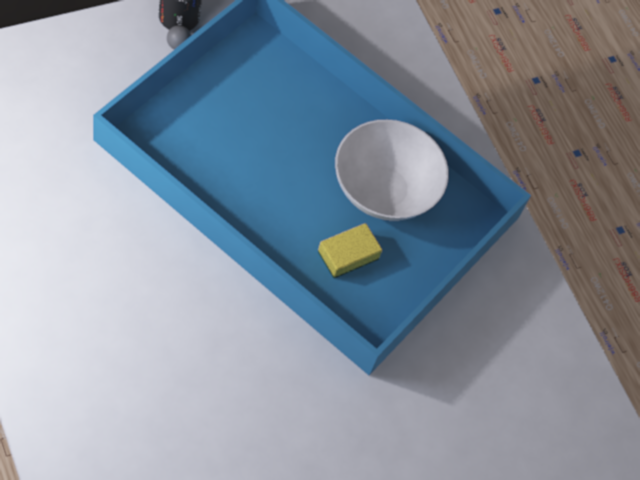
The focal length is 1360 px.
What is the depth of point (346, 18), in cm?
243.7
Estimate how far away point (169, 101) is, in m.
2.29
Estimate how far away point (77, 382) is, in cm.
203.6
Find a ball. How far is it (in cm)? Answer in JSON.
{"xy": [177, 36], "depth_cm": 231.6}
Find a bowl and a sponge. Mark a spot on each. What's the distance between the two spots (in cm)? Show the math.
Bowl: at (391, 169), depth ≈ 228.9 cm
Sponge: at (349, 250), depth ≈ 216.9 cm
Offset across the image ≈ 15.4 cm
Depth offset = 228.9 - 216.9 = 12.0 cm
Total distance = √(offset across the image² + depth offset²) = √(15.4² + 12.0²) = 19.5 cm
